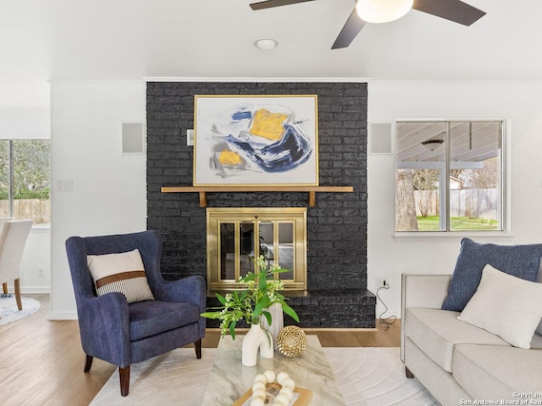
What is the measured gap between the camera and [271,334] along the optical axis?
1954 millimetres

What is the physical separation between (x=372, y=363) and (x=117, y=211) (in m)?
2.66

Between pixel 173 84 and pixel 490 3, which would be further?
pixel 173 84

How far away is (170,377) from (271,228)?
165cm

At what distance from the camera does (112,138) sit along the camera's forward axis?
360 cm

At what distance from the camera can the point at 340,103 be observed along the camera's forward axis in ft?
12.0

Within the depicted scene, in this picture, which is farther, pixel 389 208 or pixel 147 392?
pixel 389 208

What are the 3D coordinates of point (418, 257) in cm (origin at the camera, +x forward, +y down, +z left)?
(378, 55, -149)

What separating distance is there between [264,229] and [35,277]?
314 centimetres

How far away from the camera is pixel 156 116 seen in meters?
3.56

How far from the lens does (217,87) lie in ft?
11.8

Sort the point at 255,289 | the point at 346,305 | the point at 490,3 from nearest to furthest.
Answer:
1. the point at 255,289
2. the point at 490,3
3. the point at 346,305

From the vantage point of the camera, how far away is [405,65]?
331cm

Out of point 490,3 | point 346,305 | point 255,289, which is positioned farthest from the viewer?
point 346,305

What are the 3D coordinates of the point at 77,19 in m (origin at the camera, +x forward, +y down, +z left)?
(2.41, -1.22, 1.29)

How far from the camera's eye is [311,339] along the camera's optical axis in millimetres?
2188

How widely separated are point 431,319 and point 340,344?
3.43 ft

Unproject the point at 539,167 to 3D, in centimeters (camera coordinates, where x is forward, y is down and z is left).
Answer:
(382, -36, -271)

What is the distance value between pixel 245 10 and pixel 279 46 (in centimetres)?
58

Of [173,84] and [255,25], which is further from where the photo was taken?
[173,84]

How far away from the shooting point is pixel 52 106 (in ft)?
11.7

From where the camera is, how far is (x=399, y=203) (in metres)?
3.91

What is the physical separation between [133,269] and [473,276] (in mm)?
2269
